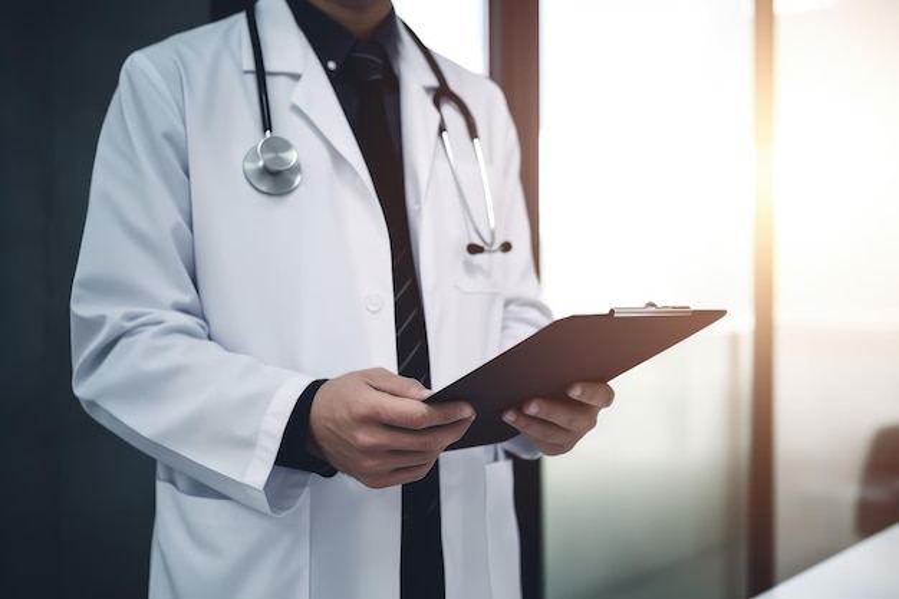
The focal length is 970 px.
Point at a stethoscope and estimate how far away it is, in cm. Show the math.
Pixel: (285, 157)
Edges: (262, 119), (488, 180)
Apparent size = √((488 − 262)² + (180 − 119)²) = 234 px
Physical size ≈ 25.5 cm
Distance from the camera = focal length × physical size ÷ apparent size = 970 × 25.5 ÷ 234 = 105.7 cm
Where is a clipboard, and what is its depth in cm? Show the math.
Pixel: (567, 361)
Edges: (430, 401), (725, 312)
Apparent size = √((725 − 430)² + (401 − 312)²) = 308 px
Physical size ≈ 27.4 cm
Distance from the camera = focal length × physical size ÷ apparent size = 970 × 27.4 ÷ 308 = 86.3 cm
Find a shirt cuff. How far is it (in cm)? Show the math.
Pixel: (299, 435)
Edges: (302, 469), (310, 382)
Apparent size = √((310 − 302)² + (469 − 382)²) = 87 px
Physical size ≈ 8.4 cm
Distance from the camera = focal length × physical size ÷ apparent size = 970 × 8.4 ÷ 87 = 93.7 cm
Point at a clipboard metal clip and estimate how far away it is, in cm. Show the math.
Pixel: (651, 310)
Edges: (609, 312), (692, 310)
Apparent size = √((692 − 609)² + (312 − 310)²) = 83 px
Physical size ≈ 7.2 cm
Distance from the camera = focal length × physical size ÷ apparent size = 970 × 7.2 ÷ 83 = 84.1 cm
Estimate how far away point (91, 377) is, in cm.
98.2
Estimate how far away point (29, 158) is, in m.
1.216
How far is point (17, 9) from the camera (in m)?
1.202
